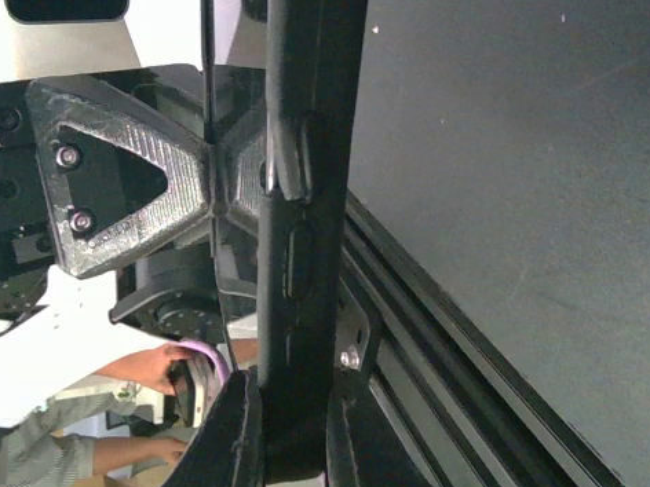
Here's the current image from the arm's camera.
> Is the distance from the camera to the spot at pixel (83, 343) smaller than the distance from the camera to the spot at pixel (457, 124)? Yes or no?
No.
